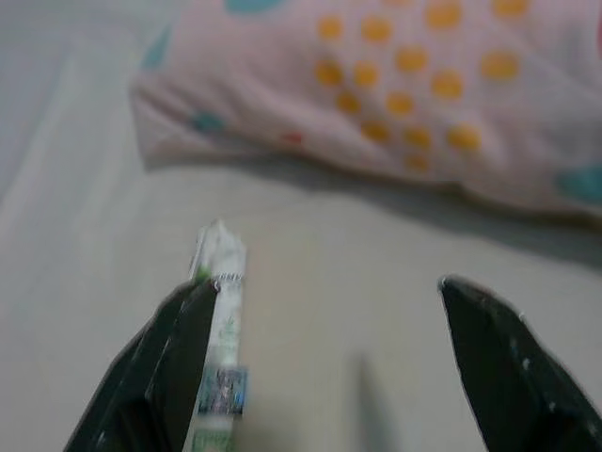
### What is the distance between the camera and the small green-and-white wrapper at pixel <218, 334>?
It's roughly 22 cm from the lens.

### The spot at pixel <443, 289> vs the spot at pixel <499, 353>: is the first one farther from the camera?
Yes

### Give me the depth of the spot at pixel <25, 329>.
It's 26 cm away.

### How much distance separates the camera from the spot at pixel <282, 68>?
I'd say 23 cm.

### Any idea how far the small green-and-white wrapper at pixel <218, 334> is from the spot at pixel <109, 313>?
Around 9 cm, point to point.

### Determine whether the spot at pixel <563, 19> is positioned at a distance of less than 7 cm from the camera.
No

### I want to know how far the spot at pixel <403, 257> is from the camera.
Roughly 24 cm from the viewpoint.

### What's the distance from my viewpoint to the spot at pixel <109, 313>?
25 cm, roughly.

